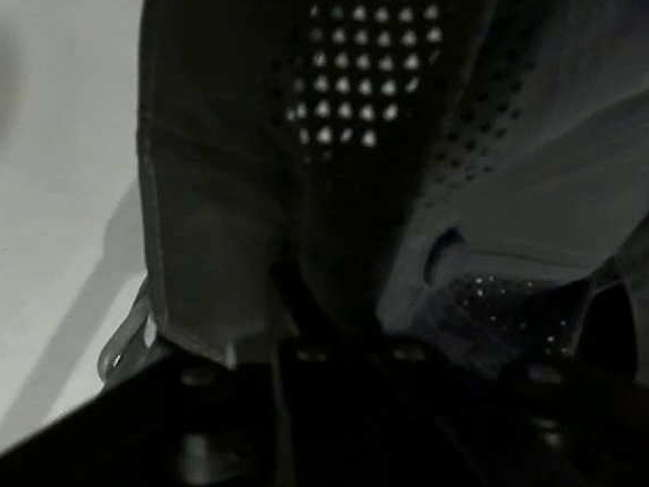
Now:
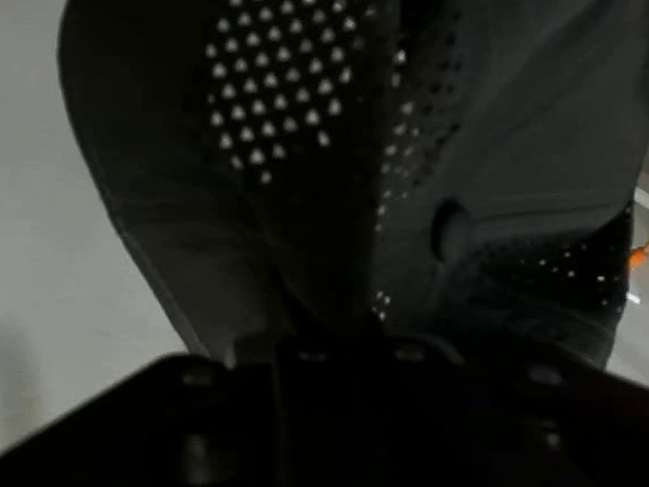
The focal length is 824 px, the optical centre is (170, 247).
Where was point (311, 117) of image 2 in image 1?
moved
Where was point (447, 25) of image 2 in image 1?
moved
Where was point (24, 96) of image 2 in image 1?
out of view
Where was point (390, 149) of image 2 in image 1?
moved
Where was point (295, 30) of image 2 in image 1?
moved
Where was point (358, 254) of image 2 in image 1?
moved
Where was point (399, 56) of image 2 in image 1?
moved
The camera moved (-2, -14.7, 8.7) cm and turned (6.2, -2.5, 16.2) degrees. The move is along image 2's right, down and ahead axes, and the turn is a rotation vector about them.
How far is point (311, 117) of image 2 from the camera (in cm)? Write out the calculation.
Same point in image 1: it moved, so can't triangulate
Depth by eye: about 14.3 cm
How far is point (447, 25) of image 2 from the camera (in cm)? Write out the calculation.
Same point in image 1: it moved, so can't triangulate
Depth by eye: about 13.7 cm
